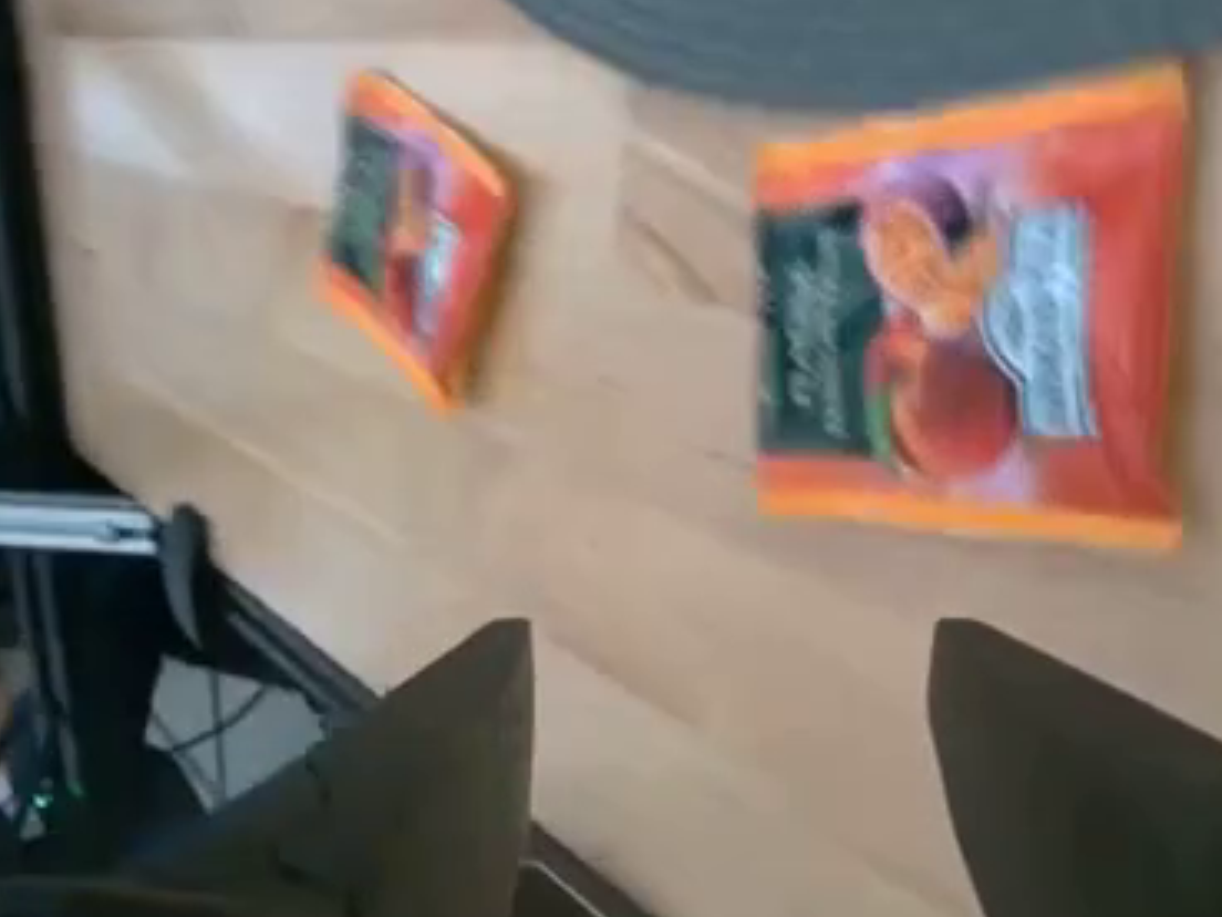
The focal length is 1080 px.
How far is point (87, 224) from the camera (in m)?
0.472
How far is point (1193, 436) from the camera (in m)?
0.145
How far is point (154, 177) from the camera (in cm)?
40.1
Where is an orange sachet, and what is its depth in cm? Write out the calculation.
Position in the image: (971, 224)
Edge pixels: (972, 104), (972, 529)
Apparent span = 529 - 104 = 425 px
Physical span ≈ 6.4 cm
Distance = focal length · physical span / apparent span = 1080 · 6.4 / 425 = 16.3 cm
